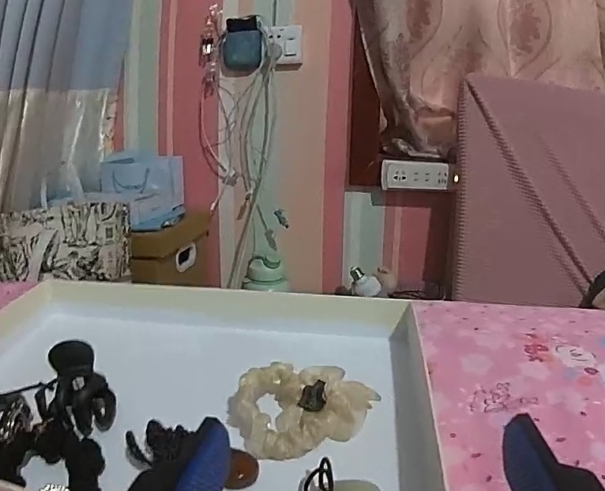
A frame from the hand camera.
<question>What's the distance to point <347, 436> from the camera position (mm)?</question>
<answer>252 mm.</answer>
<question>Say whether point <128, 31> is located less than 2000 mm from the camera that shot this. Yes or no?</question>
<answer>Yes.</answer>
<question>What's the 3D distance point <128, 31> to point <65, 305> (mm)?</question>
<answer>865 mm.</answer>
<question>Compare point <269, 322> with point <143, 389>: which one is closer to the camera?</question>
<answer>Point <143, 389>.</answer>
<question>What's the z-distance of point <13, 462> from the camera (mm)?</question>
<answer>206 mm.</answer>
